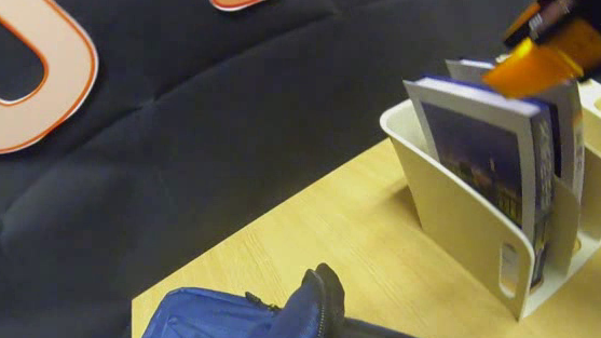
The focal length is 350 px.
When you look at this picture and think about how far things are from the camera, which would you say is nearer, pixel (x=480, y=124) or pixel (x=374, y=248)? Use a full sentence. Of pixel (x=374, y=248) and pixel (x=480, y=124), the one nearer the lens is pixel (x=480, y=124).
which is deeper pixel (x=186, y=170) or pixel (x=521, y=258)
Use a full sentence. Checking pixel (x=186, y=170) against pixel (x=521, y=258), the farther from the camera turns out to be pixel (x=186, y=170).
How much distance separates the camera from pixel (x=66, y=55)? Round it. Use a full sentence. The camera is separated from pixel (x=66, y=55) by 0.37 m.
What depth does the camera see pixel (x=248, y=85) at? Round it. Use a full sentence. Pixel (x=248, y=85) lies at roughly 0.52 m from the camera.
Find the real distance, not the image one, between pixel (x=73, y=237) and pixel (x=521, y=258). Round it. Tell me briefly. Straight-line distance, pixel (x=73, y=237) to pixel (x=521, y=258): 0.65 m.
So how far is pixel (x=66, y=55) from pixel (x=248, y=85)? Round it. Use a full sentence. The distance from pixel (x=66, y=55) to pixel (x=248, y=85) is 0.27 m.
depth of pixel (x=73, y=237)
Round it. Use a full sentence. The camera depth at pixel (x=73, y=237) is 0.50 m.
